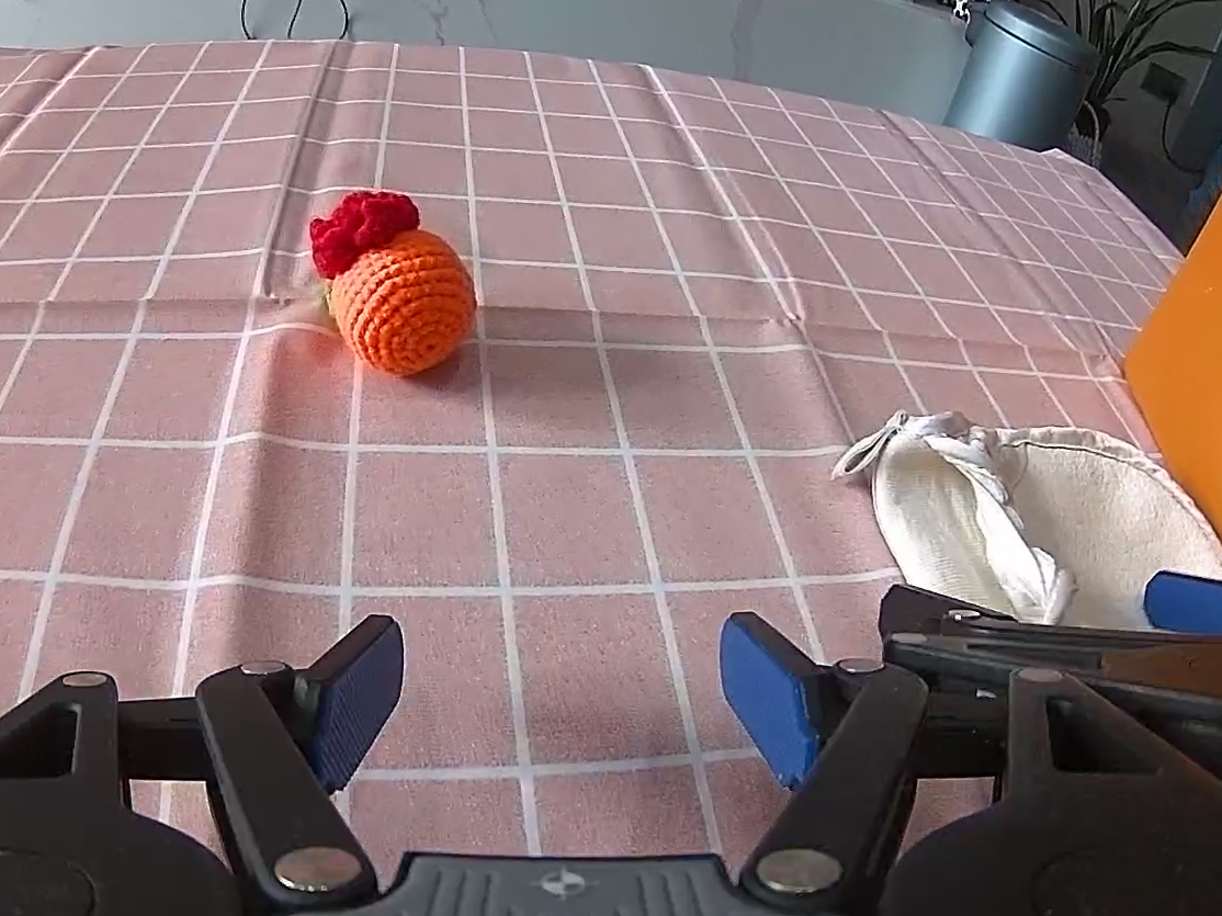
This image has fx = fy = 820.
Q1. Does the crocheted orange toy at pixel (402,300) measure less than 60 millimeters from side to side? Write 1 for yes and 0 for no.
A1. 1

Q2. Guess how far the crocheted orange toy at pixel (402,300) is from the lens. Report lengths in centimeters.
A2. The depth is 22.0 centimeters.

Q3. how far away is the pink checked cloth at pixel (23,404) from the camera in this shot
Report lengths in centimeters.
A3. Depth: 21.4 centimeters.

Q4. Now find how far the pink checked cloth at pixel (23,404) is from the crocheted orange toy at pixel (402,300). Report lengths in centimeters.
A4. Straight line: 12.7 centimeters.

